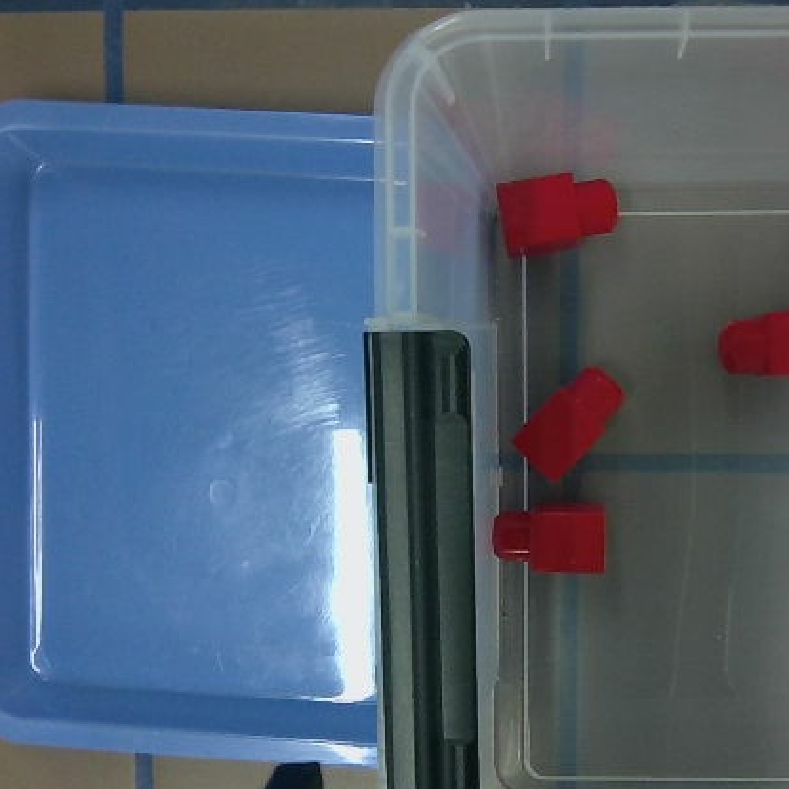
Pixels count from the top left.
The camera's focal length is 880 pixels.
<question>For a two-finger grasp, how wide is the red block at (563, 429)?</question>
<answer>1.2 in</answer>
